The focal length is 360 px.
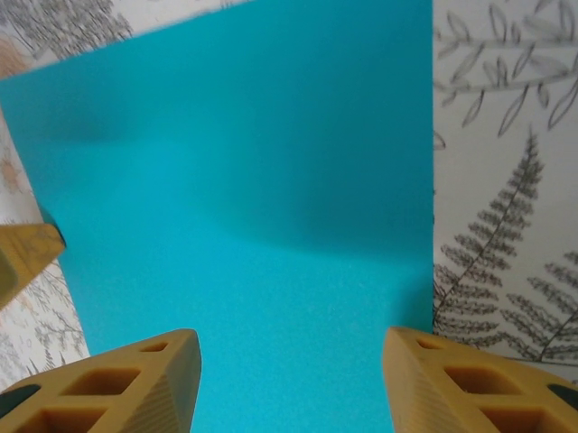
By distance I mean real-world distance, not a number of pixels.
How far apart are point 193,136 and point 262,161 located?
0.027 m

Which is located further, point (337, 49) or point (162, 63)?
point (162, 63)

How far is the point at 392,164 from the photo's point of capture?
0.275 feet

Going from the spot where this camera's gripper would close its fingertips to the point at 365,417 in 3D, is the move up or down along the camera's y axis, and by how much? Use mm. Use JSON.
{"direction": "down", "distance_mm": 33}

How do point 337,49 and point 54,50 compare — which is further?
point 54,50

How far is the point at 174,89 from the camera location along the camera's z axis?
0.111 m

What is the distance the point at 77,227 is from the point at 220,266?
0.091 meters

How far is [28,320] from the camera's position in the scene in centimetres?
25.4

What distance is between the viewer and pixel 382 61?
0.078 metres

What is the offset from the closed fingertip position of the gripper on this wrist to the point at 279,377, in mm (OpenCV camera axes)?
(-4, 27, 40)

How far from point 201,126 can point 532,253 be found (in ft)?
0.305

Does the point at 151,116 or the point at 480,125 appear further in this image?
the point at 151,116

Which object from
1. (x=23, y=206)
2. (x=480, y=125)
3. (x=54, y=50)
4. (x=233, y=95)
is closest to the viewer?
(x=480, y=125)

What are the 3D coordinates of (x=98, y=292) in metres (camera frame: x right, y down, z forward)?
(-0.099, 0.040, 0.184)

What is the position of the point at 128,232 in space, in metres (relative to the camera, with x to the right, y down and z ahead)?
(-0.068, 0.007, 0.150)

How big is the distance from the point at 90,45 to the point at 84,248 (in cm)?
9.7

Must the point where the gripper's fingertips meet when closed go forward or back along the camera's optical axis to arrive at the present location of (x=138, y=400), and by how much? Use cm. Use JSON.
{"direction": "back", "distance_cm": 3.3}

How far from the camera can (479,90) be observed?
2.77 inches

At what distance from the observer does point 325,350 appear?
116mm

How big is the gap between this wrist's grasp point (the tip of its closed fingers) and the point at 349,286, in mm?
23

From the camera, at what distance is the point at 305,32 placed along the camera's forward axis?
8.4cm

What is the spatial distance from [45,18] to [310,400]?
17.2 centimetres

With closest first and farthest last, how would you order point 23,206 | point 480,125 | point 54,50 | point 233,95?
point 480,125 < point 233,95 < point 54,50 < point 23,206

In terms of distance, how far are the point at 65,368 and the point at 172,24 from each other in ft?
0.305

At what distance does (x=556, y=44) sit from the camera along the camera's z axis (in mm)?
62

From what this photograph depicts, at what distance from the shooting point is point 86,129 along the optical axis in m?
0.141

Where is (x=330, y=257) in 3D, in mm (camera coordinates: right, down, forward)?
(12, 12, 101)
